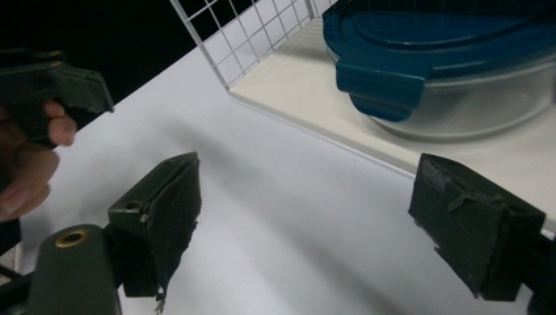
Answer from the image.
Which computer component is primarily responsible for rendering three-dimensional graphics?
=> The graphics processing unit (GPU)
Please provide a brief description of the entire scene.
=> Two dark gripper jaws extend over a white surface in the foreground. At the upper right, a clear container with a blue-teal lid rests on a pale shelf beside a white wire grid. At the left, a person's fingers are next to another dark gripper-like device, against a black background.
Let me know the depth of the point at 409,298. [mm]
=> 145 mm
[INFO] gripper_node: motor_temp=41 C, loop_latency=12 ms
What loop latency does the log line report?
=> 12 ms
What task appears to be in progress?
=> Open grippers appear to be positioned near a lidded container on a shelf, possibly in order to handle it.
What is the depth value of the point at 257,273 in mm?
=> 183 mm
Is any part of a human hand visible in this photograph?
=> Yes, some fingers are visible at the left edge of the photograph.
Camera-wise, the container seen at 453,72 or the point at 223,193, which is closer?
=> the container seen at 453,72
